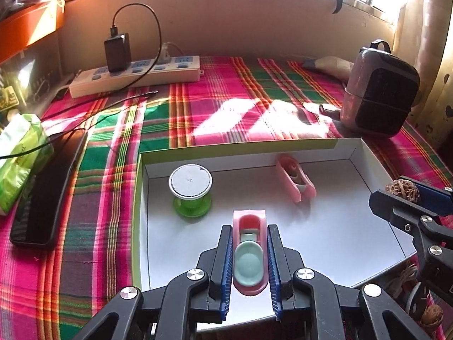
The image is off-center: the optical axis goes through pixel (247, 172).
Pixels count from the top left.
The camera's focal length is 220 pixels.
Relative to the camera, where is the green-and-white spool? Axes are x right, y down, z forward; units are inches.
(-1.7, 0.1, 6.5)

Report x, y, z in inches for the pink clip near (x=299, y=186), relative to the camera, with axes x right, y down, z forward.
(1.9, 0.4, 7.9)

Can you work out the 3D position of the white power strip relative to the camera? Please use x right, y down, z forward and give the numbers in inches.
(-4.4, -7.1, 12.8)

